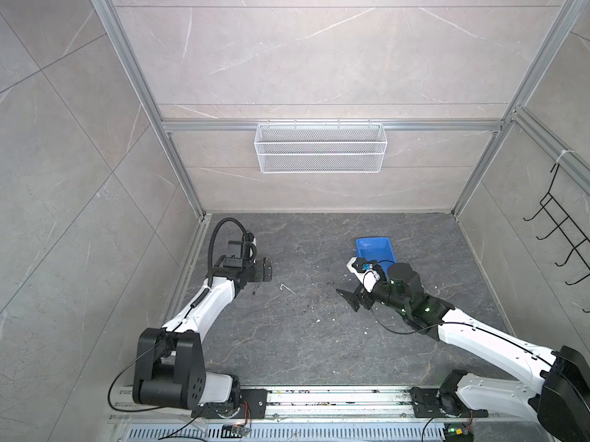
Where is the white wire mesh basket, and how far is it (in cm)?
(338, 151), 90.1 cm
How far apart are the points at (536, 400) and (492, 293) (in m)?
0.648
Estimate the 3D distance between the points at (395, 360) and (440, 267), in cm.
41.6
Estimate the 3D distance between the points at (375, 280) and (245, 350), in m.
0.479
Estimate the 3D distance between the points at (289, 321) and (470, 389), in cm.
53.6
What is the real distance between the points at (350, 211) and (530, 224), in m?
0.659
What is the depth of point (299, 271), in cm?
103.3
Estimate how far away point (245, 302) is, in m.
0.955
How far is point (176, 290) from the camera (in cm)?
104.0
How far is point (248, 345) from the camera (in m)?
0.858
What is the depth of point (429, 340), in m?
0.870
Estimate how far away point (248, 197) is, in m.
1.209
